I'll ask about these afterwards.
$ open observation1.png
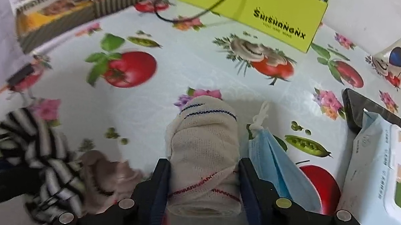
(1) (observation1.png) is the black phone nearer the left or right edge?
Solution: Right.
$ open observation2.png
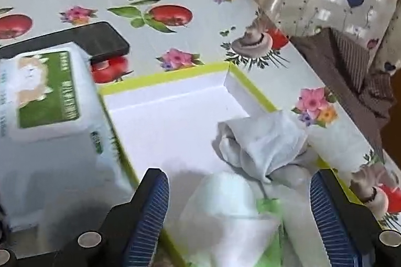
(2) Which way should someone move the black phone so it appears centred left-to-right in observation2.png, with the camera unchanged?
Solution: Right.
